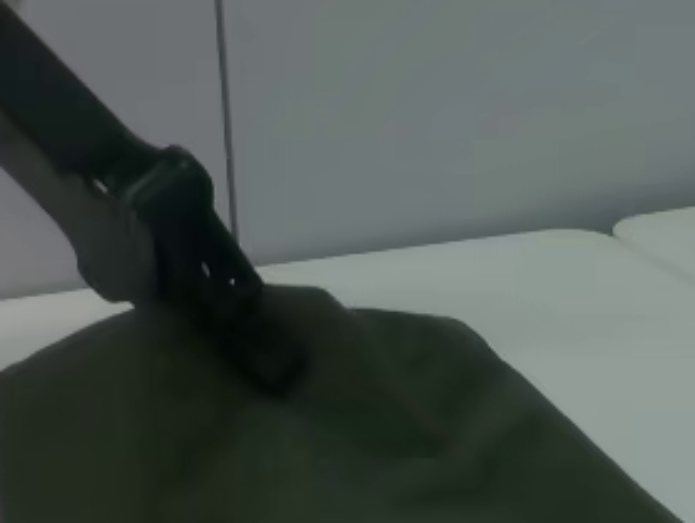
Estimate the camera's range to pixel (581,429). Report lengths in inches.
22.0 in

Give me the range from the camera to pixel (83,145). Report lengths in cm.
52.4 cm

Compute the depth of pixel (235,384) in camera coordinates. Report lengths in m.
0.559 m

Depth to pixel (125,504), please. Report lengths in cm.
50.2 cm

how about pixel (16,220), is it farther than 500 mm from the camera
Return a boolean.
true

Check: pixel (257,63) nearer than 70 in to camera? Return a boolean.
true

